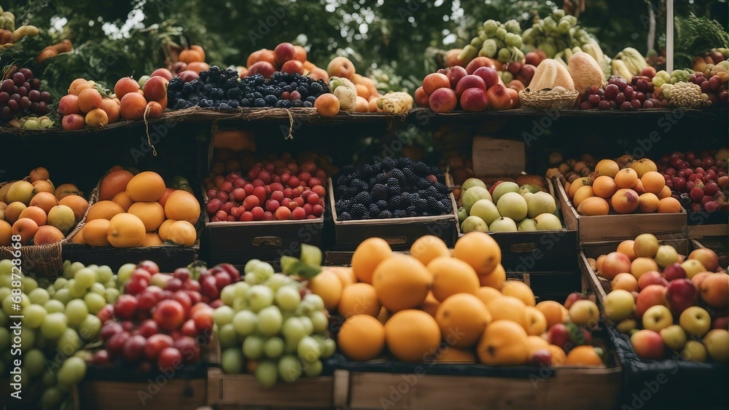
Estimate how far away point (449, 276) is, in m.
1.945
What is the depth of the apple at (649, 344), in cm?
205.7
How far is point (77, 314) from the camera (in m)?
2.004
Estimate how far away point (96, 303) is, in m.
2.072
